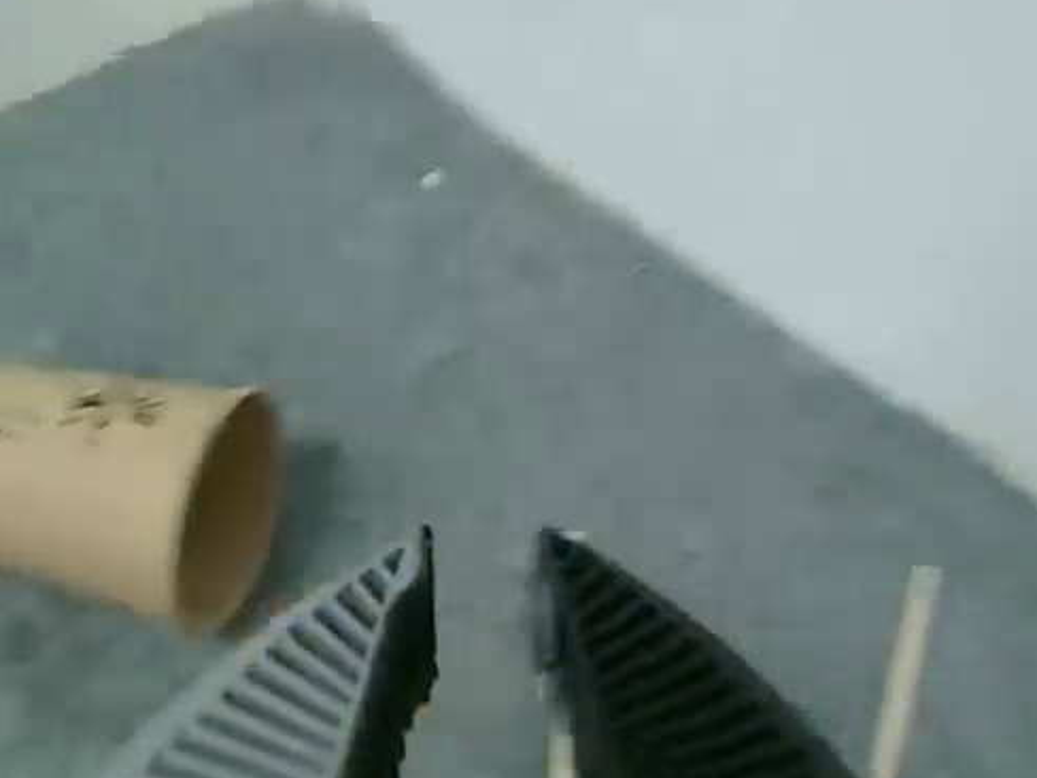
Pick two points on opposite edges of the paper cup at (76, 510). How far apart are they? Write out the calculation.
Actual span ≈ 6.6 cm
Endpoints: (68, 590), (91, 373)
Span in the image = √((91 − 68)² + (590 − 373)²) = 218 px
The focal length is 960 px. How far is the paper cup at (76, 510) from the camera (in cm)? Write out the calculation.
Distance from the camera = focal length × actual span / span in the image = 960 × 6.6 / 218 = 29.1 cm
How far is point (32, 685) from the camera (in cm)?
27.5
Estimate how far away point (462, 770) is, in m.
0.290
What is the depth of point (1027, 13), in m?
0.303
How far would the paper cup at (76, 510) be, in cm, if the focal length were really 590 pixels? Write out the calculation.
Distance from the camera = focal length × actual span / span in the image = 590 × 6.6 / 218 = 17.9 cm
